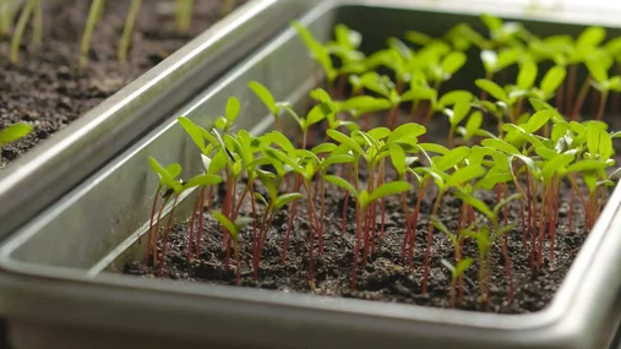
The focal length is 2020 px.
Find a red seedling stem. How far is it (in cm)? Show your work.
Location: (429, 244)
Edge pixels: (423, 293), (439, 191)
Size in pixels = √((439 - 423)² + (293 - 191)²) = 103 px
Physical size ≈ 2.9 cm
Distance = focal length · physical size / size in pixels = 2020 · 2.9 / 103 = 56.9 cm
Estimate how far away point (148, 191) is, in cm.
59.3
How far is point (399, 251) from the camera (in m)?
0.60
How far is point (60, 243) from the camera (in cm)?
54.4
